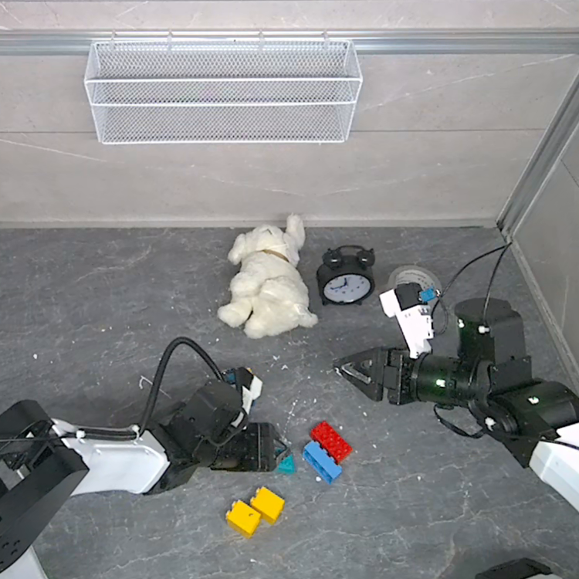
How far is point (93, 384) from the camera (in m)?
0.990
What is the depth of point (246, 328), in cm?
103.9
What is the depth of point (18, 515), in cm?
45.8
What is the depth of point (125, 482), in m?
0.605
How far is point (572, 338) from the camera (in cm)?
110.2
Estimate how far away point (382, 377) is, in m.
0.678
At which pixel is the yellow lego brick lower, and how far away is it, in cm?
(245, 519), 81.8 cm
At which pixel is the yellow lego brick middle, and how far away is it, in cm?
(270, 506), 83.1 cm
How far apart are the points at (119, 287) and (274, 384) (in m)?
0.365
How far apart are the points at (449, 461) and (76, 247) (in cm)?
81.7
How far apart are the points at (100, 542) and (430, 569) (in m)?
0.476
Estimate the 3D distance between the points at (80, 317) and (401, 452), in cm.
62.1
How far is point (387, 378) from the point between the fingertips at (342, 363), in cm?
8.8
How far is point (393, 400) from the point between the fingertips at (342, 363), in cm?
10.9
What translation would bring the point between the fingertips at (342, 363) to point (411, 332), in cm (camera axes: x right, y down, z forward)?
6.9, -5.0, -6.9
